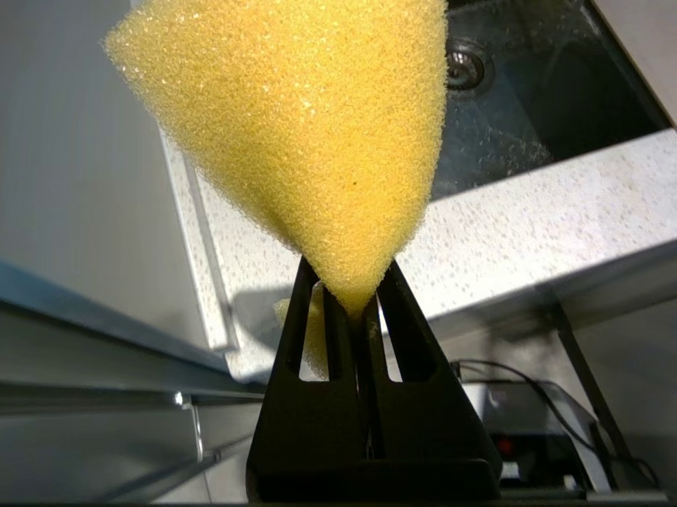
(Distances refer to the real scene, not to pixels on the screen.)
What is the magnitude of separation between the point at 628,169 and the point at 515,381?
781 mm

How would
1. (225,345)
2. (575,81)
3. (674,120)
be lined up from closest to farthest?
1. (225,345)
2. (674,120)
3. (575,81)

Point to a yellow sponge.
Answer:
(308,126)

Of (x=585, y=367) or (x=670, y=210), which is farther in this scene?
(x=585, y=367)

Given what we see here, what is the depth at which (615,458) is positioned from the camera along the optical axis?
3.431 ft

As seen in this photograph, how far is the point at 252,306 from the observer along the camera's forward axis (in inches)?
14.89

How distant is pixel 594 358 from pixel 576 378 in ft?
0.331

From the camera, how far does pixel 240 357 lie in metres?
0.362

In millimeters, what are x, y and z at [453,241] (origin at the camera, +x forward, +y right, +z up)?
(389, 95, 9)

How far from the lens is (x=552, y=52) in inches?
29.93

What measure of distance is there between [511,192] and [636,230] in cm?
10.5

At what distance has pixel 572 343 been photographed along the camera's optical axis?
3.660ft

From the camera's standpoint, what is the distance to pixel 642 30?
486 millimetres

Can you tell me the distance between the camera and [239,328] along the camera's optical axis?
371 mm

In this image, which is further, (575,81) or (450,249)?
(575,81)

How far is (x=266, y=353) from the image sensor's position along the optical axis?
1.192 feet

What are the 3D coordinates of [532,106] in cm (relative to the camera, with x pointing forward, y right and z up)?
(72.0, 29.6, 22.5)

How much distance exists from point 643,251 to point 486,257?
13.6 centimetres
